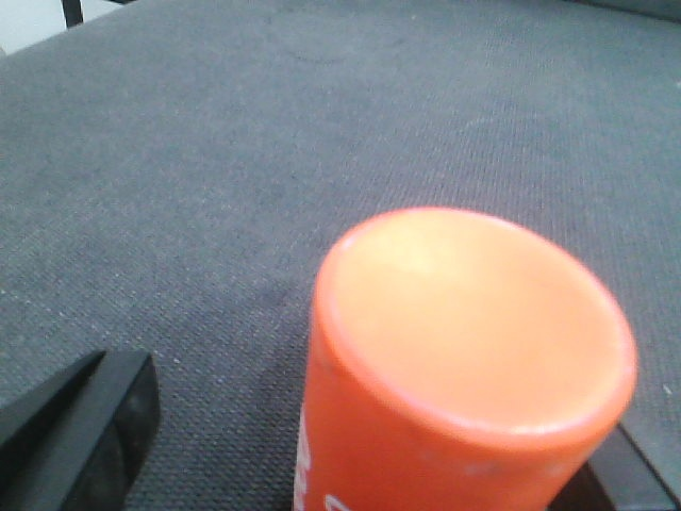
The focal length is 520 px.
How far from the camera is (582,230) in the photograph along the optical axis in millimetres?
202

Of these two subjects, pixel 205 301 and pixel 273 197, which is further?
pixel 273 197

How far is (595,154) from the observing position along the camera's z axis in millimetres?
247

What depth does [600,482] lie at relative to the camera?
7.3 cm

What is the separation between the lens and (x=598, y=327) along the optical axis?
2.78 inches

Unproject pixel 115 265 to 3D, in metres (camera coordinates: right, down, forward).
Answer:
(-0.065, 0.011, 0.162)

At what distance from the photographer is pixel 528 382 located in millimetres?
63

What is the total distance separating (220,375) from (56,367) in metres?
0.040

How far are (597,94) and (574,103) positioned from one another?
0.079ft

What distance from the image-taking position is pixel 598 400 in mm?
62

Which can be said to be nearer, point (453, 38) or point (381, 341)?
point (381, 341)

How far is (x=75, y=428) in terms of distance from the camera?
78 mm

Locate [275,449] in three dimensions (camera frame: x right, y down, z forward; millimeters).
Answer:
(-11, 47, 115)

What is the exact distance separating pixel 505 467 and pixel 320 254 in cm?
12.1

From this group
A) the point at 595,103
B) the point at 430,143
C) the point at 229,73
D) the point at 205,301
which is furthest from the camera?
the point at 595,103

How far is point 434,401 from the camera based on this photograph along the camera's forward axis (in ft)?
0.197

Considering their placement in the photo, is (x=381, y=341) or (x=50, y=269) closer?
(x=381, y=341)

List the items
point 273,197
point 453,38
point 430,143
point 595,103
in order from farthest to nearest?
point 453,38 → point 595,103 → point 430,143 → point 273,197

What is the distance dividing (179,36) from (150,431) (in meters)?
0.248

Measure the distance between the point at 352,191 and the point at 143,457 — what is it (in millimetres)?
132

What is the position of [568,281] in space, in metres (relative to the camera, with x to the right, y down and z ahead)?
(0.035, 0.007, 0.077)

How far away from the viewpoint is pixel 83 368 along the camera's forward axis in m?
0.089

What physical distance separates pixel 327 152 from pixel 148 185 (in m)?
0.074
